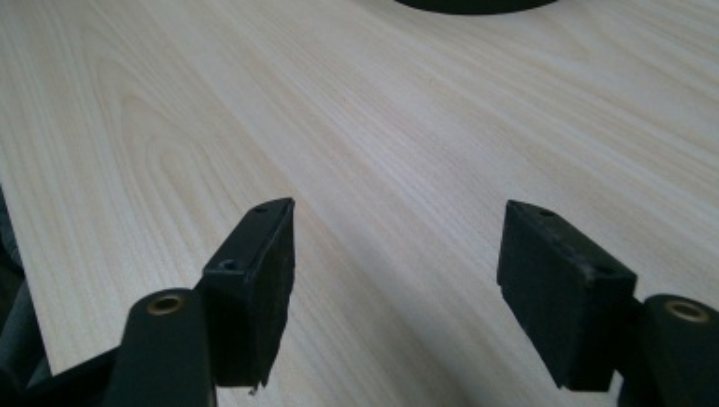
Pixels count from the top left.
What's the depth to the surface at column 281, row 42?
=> 8.1 inches
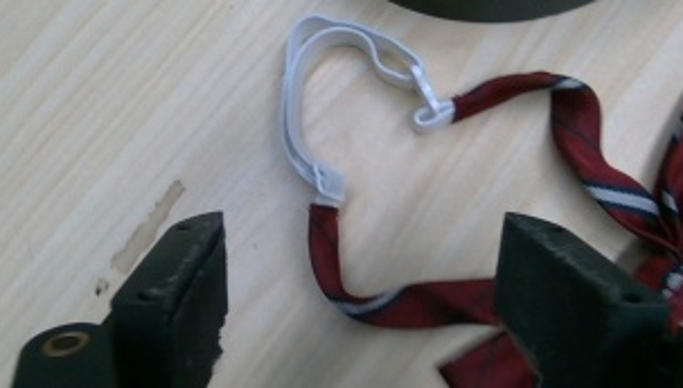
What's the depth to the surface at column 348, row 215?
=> 6.5 inches
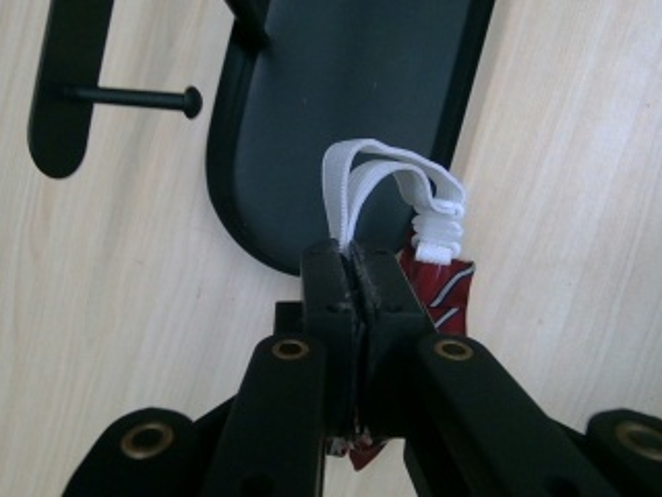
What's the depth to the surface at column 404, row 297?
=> 3.4 inches
